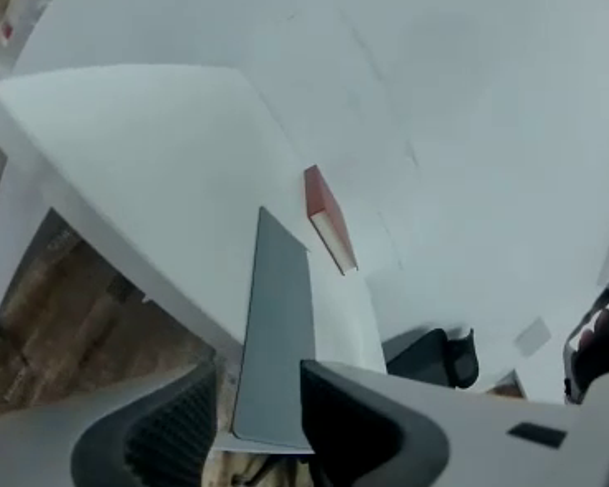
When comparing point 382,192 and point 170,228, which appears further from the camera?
point 382,192

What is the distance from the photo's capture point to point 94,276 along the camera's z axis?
0.642 m

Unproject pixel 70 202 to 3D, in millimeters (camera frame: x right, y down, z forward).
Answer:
(-98, -18, 76)

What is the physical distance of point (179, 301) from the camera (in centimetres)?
11.1

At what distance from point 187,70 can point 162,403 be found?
0.323 metres

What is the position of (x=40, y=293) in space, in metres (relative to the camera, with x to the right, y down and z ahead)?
(-0.742, 0.148, 0.462)

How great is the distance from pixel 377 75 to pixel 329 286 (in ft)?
1.669

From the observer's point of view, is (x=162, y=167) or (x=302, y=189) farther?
(x=302, y=189)

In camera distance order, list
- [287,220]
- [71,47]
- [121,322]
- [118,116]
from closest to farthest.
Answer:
[118,116]
[287,220]
[71,47]
[121,322]

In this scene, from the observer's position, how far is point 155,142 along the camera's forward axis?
0.133m

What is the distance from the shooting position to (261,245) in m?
0.207

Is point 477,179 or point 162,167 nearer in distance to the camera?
point 162,167

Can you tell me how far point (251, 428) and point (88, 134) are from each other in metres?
0.169

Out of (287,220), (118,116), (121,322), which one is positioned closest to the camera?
(118,116)

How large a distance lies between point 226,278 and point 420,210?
0.739 meters

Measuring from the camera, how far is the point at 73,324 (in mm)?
523

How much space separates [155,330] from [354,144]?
0.912 m

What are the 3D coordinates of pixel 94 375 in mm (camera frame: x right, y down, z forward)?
(-602, 405, 524)

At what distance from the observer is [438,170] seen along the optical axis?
0.682 meters

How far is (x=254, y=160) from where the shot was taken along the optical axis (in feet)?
0.981

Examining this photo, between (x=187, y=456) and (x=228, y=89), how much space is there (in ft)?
1.431

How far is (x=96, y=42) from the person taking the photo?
1.317 feet

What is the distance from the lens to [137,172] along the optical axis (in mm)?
110
